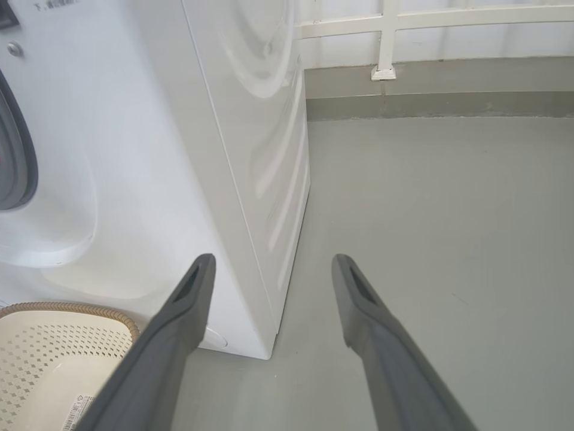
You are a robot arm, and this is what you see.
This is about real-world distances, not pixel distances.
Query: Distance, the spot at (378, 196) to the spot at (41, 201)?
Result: I'd say 0.571 meters.
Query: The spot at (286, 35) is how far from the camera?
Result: It's roughly 0.366 meters from the lens.
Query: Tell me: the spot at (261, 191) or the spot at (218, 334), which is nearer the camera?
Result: The spot at (261, 191) is in front.
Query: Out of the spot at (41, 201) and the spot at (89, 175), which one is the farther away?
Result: It would be the spot at (41, 201).
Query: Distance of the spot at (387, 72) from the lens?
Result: Its depth is about 0.852 meters.
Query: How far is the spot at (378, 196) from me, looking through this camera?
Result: It's 0.636 meters away.
